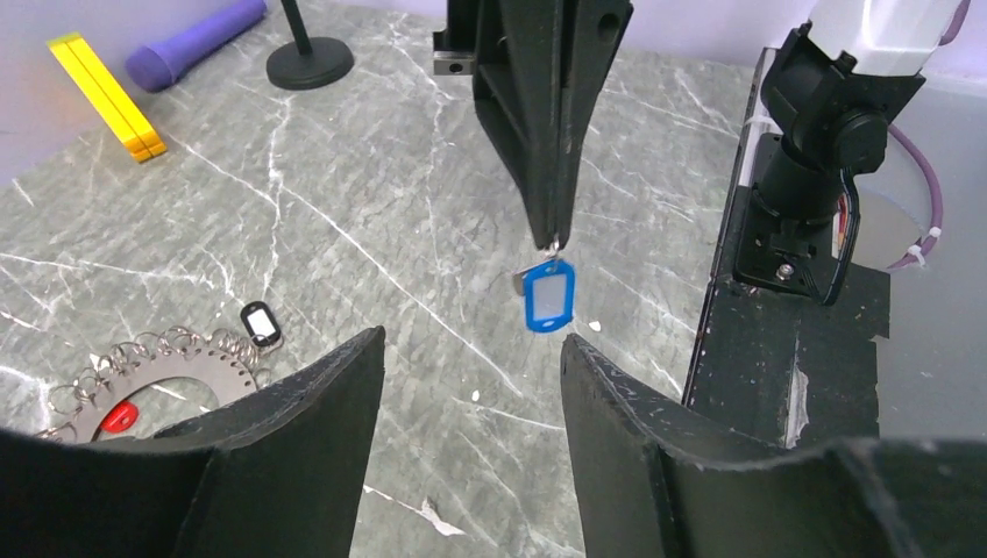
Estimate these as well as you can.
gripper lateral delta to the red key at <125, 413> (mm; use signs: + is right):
-260
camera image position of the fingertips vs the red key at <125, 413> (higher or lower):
higher
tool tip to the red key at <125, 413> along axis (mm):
70
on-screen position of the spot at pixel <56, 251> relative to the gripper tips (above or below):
above
